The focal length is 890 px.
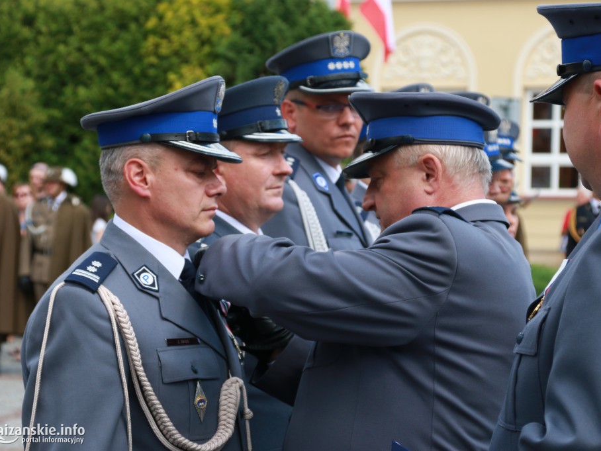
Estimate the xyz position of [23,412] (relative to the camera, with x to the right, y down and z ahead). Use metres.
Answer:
(-0.70, 0.47, 2.25)

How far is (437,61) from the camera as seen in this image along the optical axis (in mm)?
18198

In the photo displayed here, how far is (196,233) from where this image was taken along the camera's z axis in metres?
2.58

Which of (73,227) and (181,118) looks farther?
(73,227)

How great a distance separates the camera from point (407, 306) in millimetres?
2275

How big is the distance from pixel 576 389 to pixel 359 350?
0.91 metres

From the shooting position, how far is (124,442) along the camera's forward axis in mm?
2231

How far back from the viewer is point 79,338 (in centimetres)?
220

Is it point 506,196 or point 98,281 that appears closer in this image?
point 98,281

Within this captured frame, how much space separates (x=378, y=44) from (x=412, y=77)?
977mm

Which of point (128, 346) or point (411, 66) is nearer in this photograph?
point (128, 346)

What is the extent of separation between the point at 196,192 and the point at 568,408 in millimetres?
1307

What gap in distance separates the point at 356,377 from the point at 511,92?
1635 centimetres

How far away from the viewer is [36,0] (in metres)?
17.1

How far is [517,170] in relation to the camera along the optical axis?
1821 centimetres

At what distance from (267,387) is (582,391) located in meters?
1.50

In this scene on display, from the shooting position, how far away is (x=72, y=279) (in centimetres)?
229

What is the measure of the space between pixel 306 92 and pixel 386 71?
1451 cm

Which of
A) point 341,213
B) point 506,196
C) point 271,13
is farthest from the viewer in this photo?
point 271,13

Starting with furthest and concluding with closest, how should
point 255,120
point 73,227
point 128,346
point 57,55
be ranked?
point 57,55 → point 73,227 → point 255,120 → point 128,346

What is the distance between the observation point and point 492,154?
5.35 m

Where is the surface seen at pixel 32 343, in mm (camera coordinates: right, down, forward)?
(-674, 296, 2247)

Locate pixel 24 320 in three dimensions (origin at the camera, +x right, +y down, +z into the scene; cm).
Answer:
(-315, 108, 1021)
